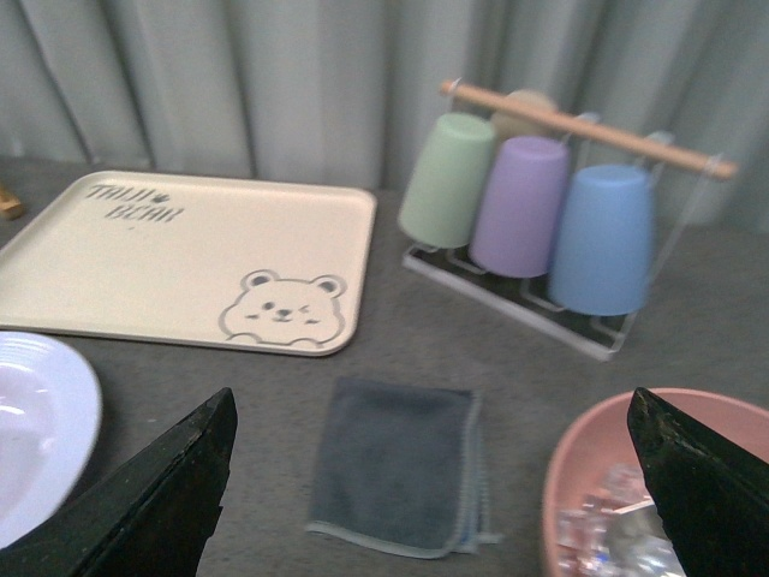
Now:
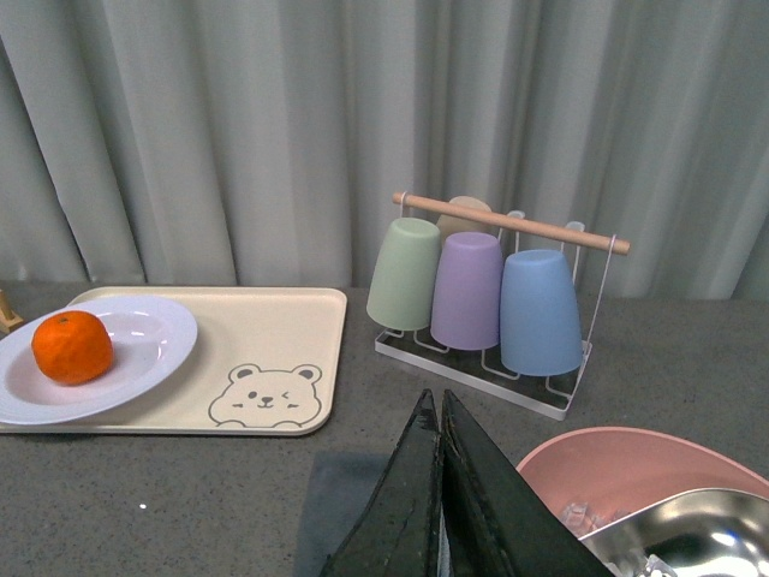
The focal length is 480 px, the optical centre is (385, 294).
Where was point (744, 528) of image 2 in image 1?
out of view
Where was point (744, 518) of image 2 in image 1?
out of view
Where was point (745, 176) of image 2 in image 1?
out of view
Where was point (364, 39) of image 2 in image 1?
out of view
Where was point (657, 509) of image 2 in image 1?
out of view
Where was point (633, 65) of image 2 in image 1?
out of view
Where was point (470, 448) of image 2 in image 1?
on the gripper
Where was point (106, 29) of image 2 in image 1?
out of view
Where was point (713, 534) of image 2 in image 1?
out of view
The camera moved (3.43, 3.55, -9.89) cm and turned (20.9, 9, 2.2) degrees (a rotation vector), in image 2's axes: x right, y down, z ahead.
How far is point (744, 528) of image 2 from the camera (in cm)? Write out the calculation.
In image 1: out of view, so can't triangulate
Depth by eye ≈ 28.7 cm
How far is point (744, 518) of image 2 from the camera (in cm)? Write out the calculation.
In image 1: out of view, so can't triangulate
Depth by eye ≈ 28.7 cm
